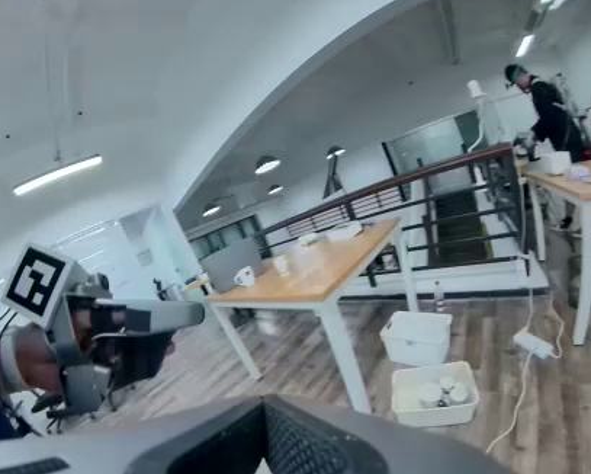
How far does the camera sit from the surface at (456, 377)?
Approx. 0.78 m
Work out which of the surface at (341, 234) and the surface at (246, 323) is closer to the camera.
The surface at (341, 234)
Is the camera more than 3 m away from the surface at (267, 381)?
No
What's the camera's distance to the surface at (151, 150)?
Approx. 3.63 m
